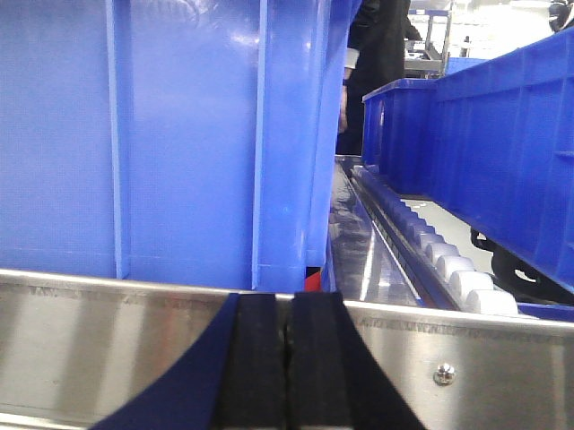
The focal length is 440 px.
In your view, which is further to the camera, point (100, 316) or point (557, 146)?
point (557, 146)

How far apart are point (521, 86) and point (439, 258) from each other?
0.151m

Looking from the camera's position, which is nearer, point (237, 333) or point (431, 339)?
point (237, 333)

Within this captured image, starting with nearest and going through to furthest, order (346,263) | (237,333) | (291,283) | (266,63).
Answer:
1. (237,333)
2. (266,63)
3. (291,283)
4. (346,263)

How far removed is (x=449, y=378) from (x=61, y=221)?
20.9cm

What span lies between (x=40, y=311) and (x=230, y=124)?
0.133 metres

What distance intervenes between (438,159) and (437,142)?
0.023 metres

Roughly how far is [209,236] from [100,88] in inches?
3.56

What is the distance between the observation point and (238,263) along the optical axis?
0.235 metres

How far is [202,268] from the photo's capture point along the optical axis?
236 millimetres

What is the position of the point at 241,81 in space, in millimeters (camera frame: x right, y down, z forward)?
(-16, -54, 211)

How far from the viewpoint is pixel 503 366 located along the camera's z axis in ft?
0.685

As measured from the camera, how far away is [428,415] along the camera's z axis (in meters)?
0.208

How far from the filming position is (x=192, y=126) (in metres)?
0.220

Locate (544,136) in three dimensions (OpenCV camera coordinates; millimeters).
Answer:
(192, -42, 321)

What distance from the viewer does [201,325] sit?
0.724ft

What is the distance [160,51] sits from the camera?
213 mm

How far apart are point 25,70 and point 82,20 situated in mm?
39

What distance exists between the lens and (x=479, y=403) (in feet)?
0.684

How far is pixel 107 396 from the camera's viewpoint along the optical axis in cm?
22.2

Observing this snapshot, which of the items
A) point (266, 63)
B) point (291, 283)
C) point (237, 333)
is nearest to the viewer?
point (237, 333)

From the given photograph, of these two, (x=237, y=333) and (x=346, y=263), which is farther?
(x=346, y=263)

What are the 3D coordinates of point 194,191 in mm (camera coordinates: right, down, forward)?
(-42, -2, 229)
